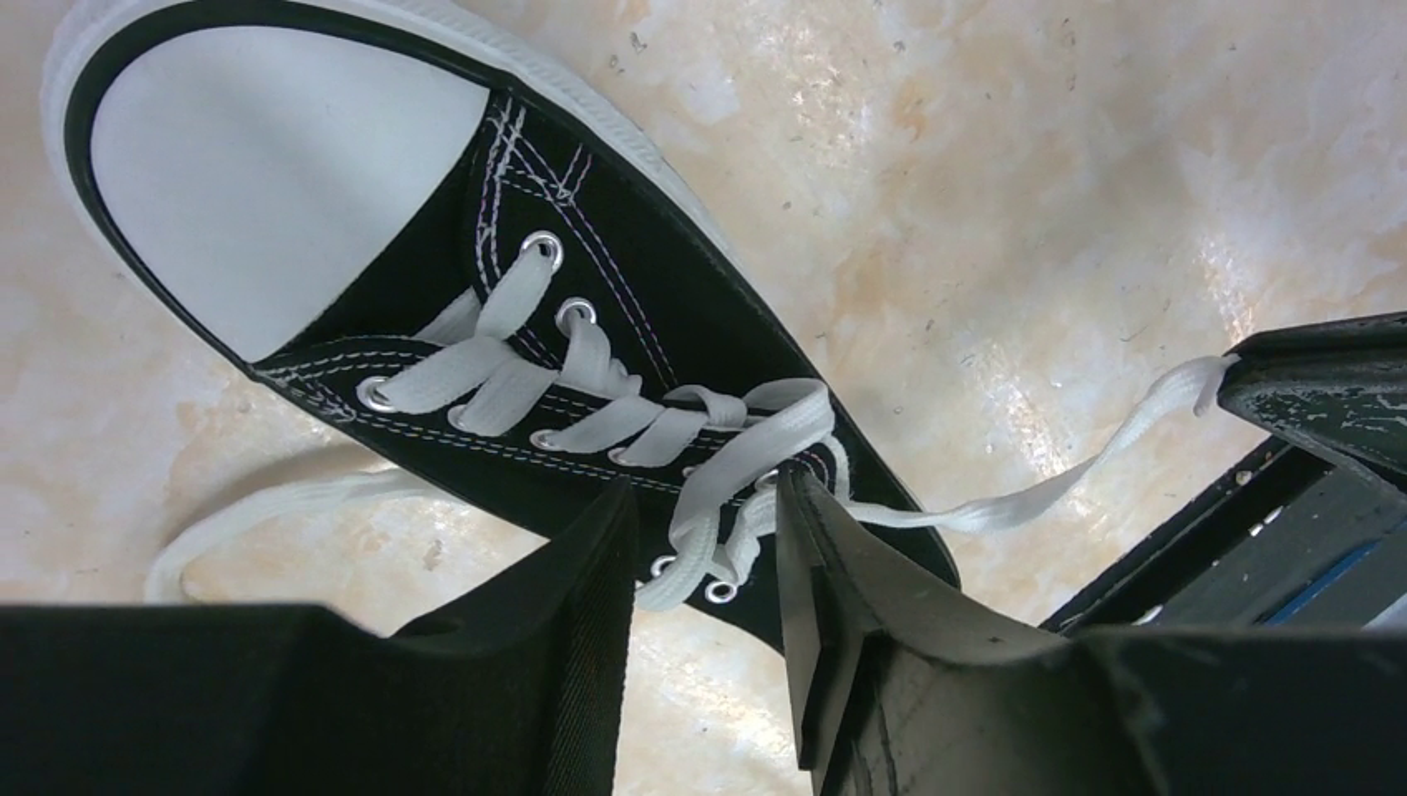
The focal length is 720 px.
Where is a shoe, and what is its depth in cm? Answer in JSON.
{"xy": [379, 198], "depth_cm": 12.6}
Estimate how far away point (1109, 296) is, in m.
0.23
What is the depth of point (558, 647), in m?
0.07
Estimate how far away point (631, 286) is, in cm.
15.6
